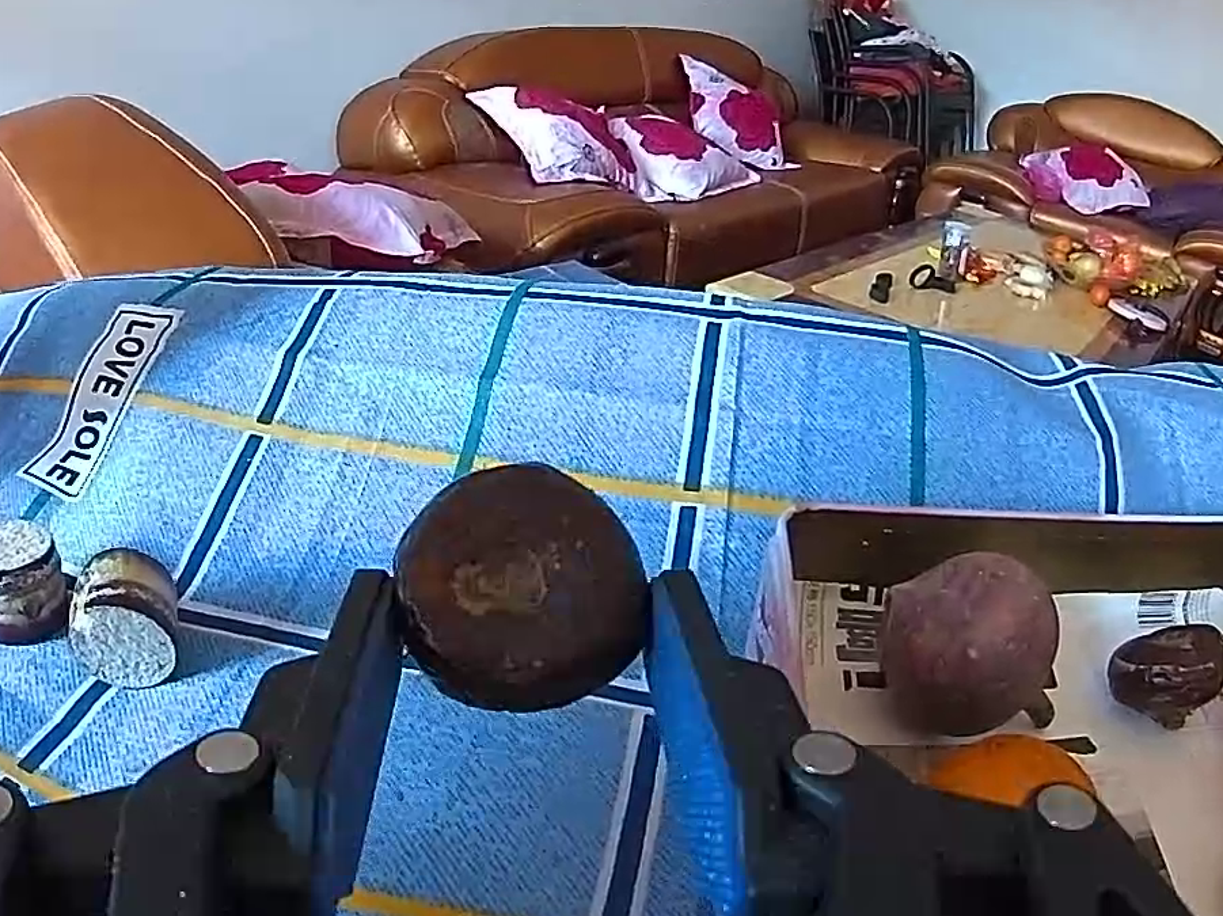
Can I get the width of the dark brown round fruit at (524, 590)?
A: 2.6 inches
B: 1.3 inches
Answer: B: 1.3 inches
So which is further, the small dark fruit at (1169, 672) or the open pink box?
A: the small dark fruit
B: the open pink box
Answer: B: the open pink box
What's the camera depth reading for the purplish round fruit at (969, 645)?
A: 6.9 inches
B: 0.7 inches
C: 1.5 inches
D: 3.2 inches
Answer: A: 6.9 inches
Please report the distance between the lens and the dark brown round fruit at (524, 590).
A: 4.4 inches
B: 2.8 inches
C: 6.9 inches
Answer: A: 4.4 inches
